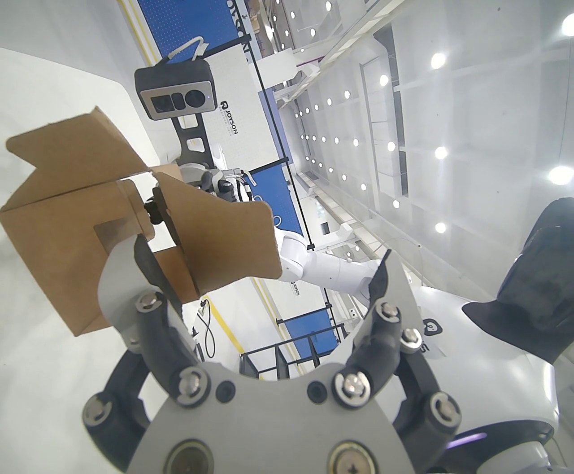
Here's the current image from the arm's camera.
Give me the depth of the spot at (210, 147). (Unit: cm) 27.2 cm
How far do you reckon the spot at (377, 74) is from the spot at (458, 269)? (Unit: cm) 427.5 cm
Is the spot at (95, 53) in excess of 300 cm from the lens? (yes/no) no
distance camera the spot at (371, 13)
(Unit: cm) 322.9 cm
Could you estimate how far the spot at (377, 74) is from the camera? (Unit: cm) 419.7 cm
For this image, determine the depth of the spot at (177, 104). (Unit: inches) 7.5 in
